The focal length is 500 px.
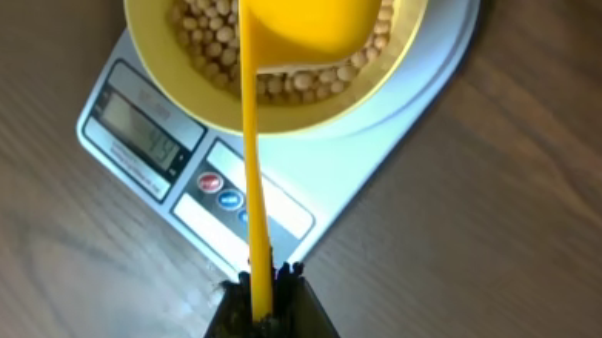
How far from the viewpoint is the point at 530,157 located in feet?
0.81

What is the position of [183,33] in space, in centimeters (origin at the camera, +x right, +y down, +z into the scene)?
(-5.2, -6.0, 21.4)

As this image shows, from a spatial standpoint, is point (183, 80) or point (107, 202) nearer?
point (183, 80)

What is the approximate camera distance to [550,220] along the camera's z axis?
0.816 feet

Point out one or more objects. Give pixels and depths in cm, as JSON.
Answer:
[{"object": "beans", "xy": [205, 14], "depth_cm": 21.9}]

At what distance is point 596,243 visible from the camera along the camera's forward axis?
24.6 centimetres

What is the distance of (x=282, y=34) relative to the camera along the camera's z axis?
0.350ft

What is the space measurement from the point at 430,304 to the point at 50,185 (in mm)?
243

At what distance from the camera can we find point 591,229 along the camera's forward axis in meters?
0.24

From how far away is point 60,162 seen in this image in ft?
1.02

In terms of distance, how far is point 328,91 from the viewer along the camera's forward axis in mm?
218

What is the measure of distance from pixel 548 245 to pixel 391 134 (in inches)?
3.63

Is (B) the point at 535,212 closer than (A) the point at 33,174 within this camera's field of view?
Yes

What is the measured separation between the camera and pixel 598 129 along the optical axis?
0.784 feet

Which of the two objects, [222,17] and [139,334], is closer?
[222,17]

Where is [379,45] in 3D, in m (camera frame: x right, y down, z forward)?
(0.032, -0.052, 0.211)

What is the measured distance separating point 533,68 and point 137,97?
200 mm

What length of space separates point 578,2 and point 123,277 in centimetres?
28.8
